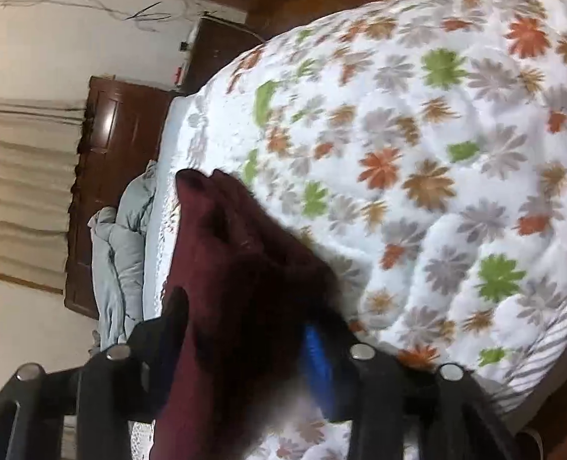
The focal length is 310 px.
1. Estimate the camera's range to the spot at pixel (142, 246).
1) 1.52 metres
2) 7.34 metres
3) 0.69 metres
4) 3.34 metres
1)
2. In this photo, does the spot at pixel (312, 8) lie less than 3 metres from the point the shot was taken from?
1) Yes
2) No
1)
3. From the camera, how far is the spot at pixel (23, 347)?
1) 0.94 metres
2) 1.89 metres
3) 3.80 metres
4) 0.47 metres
2)
